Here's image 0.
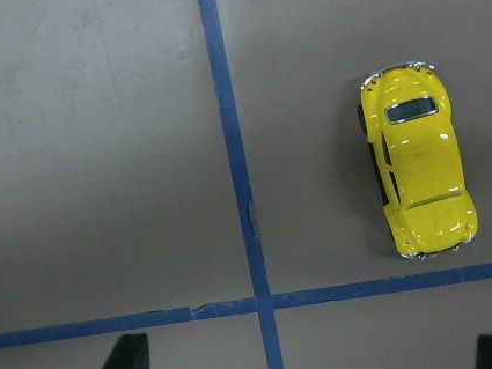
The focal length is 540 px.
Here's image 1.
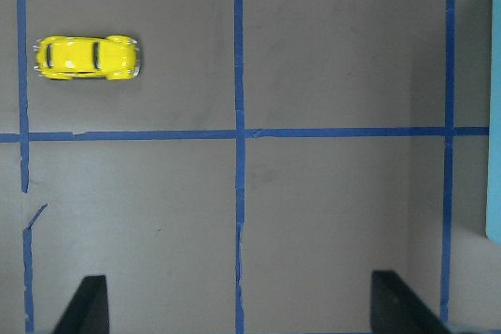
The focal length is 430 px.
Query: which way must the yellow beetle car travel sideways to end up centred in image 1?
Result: right
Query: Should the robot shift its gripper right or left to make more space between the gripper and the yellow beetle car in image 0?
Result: left
